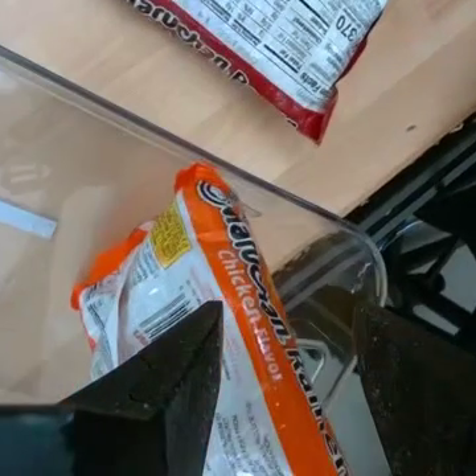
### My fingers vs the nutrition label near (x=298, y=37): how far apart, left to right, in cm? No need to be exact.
right by 1 centimeter

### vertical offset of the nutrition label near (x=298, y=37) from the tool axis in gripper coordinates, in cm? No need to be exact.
up by 8 centimeters

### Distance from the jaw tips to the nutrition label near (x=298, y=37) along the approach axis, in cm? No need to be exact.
approx. 11 centimeters

